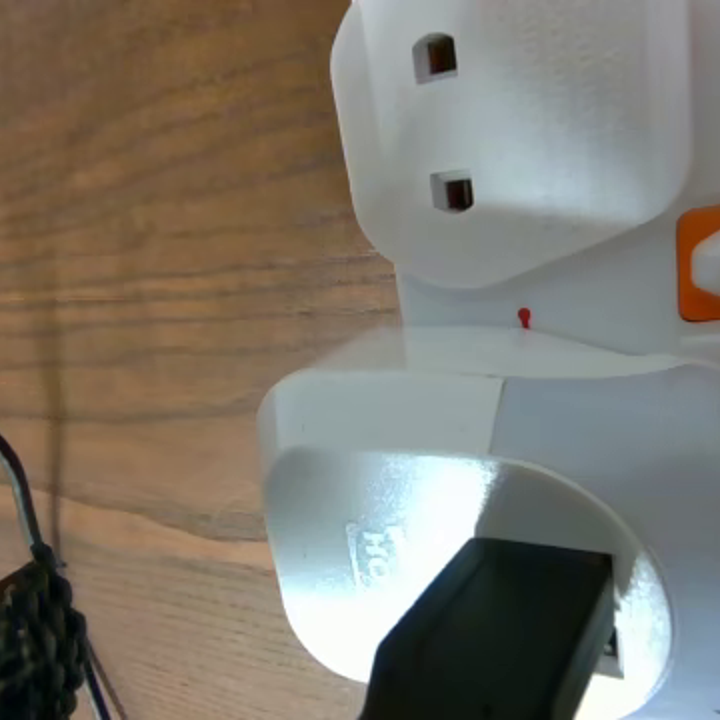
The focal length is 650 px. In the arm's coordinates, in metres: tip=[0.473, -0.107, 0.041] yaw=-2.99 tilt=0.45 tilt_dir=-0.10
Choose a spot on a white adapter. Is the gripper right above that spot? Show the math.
White adapter: at (613, 149)
Where the gripper would land: (372, 594)
Offset right in the picture ≈ 0.024 m
Offset up in the picture ≈ 0.062 m
Picture right, in the arm's axes = (cos(yaw), sin(yaw)) = (cos(-2.99), sin(-2.99)) = (-0.989, -0.151)
Picture up, in the arm's axes = (-sin(yaw), cos(yaw)) = (0.151, -0.989)
Move = offset right * picture right + offset up * picture up = 0.024 * (-0.989, -0.151) + 0.062 * (0.151, -0.989) = (-0.014, -0.065) m
Target = tip + move = (0.473, -0.107) + (-0.014, -0.065) = (0.459, -0.172) m
Length of the move = sqrt((-0.014)^2 + (-0.065)^2) = 0.066 m
Lined up (within 0.02 m)? 0.066 >= 0.02, so no
